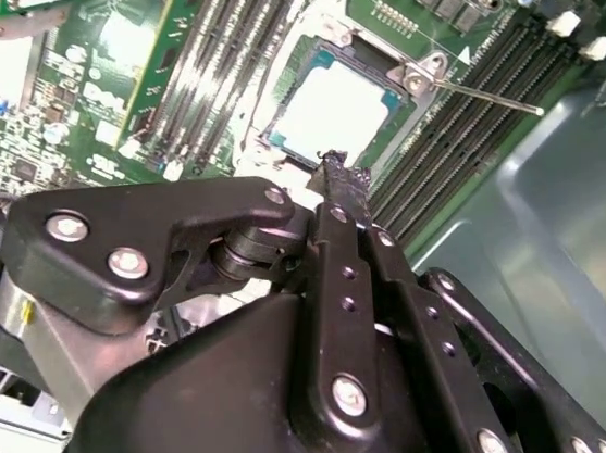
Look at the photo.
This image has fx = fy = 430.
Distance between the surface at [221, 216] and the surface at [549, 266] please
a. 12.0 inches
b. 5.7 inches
b. 5.7 inches

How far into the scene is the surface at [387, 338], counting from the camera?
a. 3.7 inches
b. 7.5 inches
a. 3.7 inches

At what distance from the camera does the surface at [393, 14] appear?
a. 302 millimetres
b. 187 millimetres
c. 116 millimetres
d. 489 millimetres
b. 187 millimetres

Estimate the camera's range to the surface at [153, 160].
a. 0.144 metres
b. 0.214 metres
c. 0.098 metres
b. 0.214 metres

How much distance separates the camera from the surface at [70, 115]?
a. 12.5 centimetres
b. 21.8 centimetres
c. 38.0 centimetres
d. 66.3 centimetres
b. 21.8 centimetres

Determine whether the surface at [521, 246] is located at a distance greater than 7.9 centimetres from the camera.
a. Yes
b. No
a. Yes

